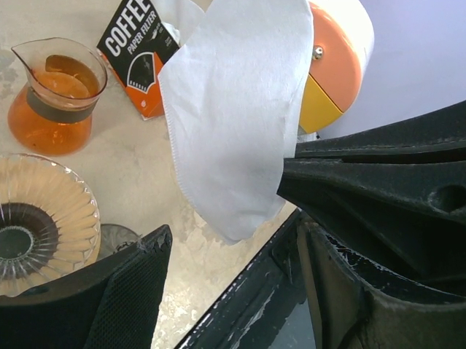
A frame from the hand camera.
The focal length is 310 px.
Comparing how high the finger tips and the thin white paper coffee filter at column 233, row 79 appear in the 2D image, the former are lower.
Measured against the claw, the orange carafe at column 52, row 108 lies left.
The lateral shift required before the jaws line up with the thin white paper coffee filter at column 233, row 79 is 0.003 metres left.
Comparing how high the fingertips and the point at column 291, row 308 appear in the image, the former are higher.
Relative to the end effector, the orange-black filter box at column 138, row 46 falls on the left.
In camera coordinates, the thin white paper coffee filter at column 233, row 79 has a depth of 0.133 metres.
